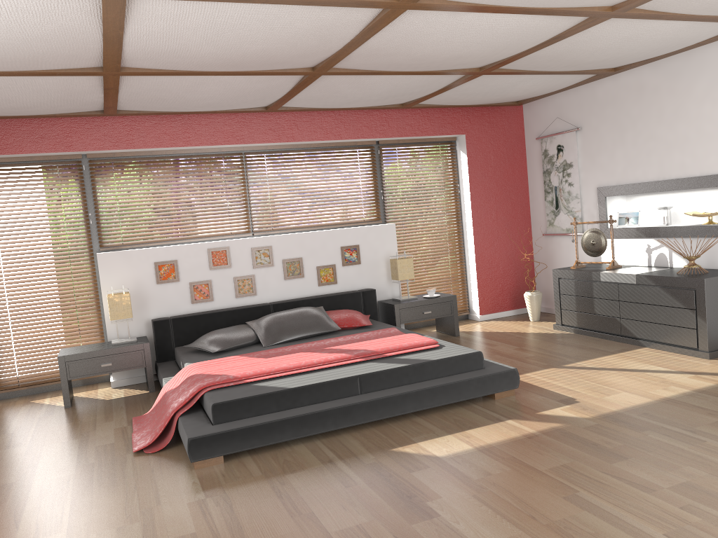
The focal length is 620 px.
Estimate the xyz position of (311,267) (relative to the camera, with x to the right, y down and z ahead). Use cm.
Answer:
(-47, -2, 618)

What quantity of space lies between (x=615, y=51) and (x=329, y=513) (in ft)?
12.3

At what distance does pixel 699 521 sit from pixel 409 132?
494 centimetres

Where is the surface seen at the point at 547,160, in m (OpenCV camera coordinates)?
(2.08, -1.20, 6.85)

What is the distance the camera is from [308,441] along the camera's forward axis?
3.70 metres

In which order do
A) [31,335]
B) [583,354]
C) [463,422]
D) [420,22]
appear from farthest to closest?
[31,335]
[583,354]
[463,422]
[420,22]

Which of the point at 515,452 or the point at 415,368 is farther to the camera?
the point at 415,368

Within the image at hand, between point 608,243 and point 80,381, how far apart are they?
5229 mm

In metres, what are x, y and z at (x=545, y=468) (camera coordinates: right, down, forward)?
(0.91, 0.97, 3.02)

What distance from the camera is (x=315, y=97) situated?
5277 millimetres

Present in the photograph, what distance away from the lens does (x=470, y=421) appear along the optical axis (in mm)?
3786

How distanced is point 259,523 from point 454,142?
5.25 m

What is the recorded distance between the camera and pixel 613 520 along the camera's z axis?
2.48 metres

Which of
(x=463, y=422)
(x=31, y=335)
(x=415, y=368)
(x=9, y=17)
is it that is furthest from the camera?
(x=31, y=335)

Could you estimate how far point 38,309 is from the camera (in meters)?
5.58

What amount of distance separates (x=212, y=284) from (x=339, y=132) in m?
2.00

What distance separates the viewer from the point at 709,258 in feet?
17.0

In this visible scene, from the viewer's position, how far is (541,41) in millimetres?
4219

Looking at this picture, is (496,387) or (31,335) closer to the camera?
(496,387)

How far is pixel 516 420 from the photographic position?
147 inches

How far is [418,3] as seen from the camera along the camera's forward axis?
3193 millimetres

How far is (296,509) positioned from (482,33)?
290 centimetres

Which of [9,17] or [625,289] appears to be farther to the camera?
[625,289]
